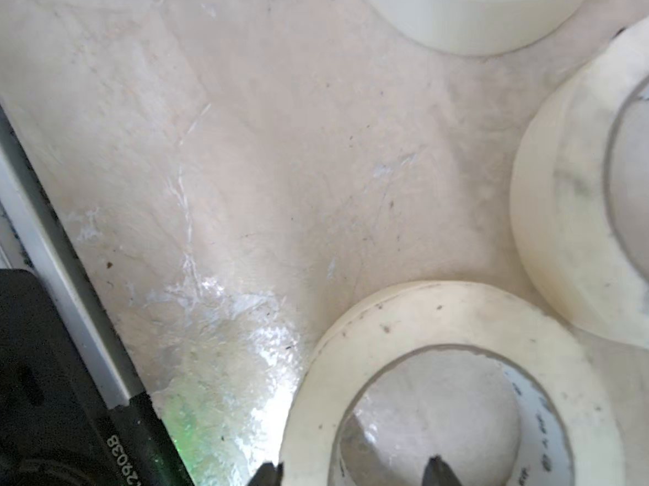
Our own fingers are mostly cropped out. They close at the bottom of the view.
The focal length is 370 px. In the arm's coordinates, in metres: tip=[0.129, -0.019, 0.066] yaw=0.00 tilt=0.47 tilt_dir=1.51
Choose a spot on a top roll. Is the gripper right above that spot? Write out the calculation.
Top roll: pixel (470, 1)
Where the gripper would land: (353, 401)
Error right in the picture ≈ 0.039 m
Error up in the picture ≈ 0.136 m
Picture right, in the arm's axes = (cos(yaw), sin(yaw)) = (cos(0.00), sin(0.00)) = (1.000, 0.000)
Picture up, in the arm's axes = (-sin(yaw), cos(yaw)) = (0.000, 1.000)
Move = error right × picture right + error up × picture up = 0.039 × (1.000, 0.000) + 0.136 × (0.000, 1.000) = (0.039, 0.136) m
Target = tip + move = (0.129, -0.019) + (0.039, 0.136) = (0.168, 0.117) m
Length of the move = √(0.039² + 0.136²) = 0.141 m
Lined up (within 0.02 m)? 0.141 ≥ 0.02, so no
